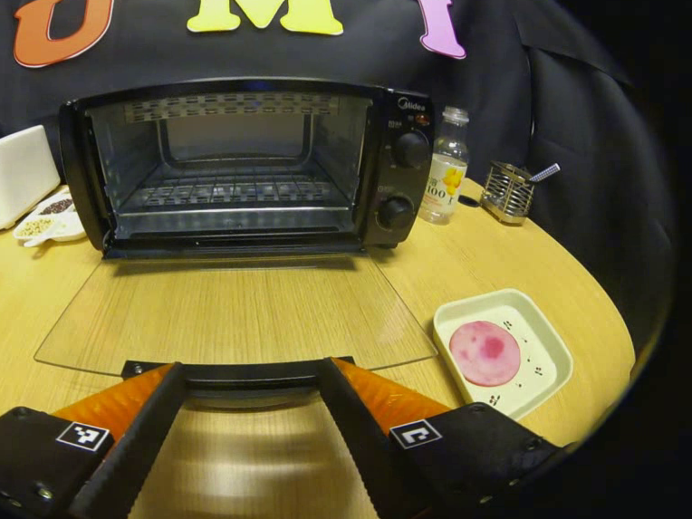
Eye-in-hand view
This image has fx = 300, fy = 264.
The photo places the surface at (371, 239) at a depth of 11.5 inches.
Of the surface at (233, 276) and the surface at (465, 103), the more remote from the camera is the surface at (465, 103).
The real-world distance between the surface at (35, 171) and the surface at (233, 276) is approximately 17.7 inches.
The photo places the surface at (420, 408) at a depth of 4.0 inches.
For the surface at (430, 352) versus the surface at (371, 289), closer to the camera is the surface at (430, 352).
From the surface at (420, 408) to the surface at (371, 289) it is 6.9 inches.
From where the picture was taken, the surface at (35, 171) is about 9.9 inches away.
